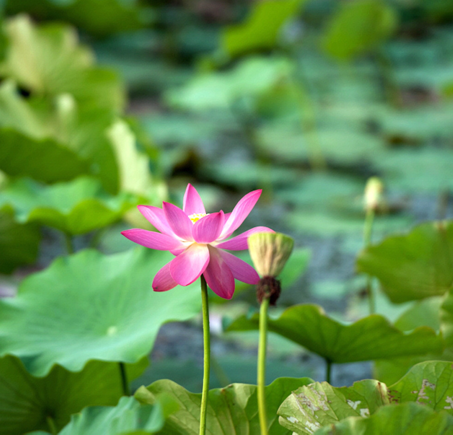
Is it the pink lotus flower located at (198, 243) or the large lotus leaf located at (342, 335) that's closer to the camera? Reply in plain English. Should be the pink lotus flower.
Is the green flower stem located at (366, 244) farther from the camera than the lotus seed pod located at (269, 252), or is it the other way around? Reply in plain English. The green flower stem, by depth.
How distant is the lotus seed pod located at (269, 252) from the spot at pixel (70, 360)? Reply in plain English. That's roughly 0.51 m.
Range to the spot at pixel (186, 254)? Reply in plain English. It's about 1.01 m away.
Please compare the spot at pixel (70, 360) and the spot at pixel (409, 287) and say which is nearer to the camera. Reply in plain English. The spot at pixel (70, 360) is the nearer one.
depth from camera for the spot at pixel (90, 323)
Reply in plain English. I'd estimate 1.40 m.
